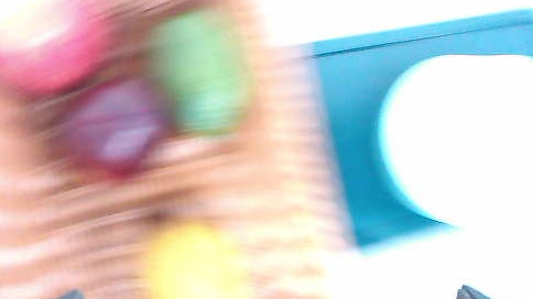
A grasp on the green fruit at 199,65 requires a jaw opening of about 56 mm.
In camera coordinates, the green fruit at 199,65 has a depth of 307 mm.
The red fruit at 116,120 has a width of 48 mm.
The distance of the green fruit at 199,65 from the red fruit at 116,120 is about 61 mm.
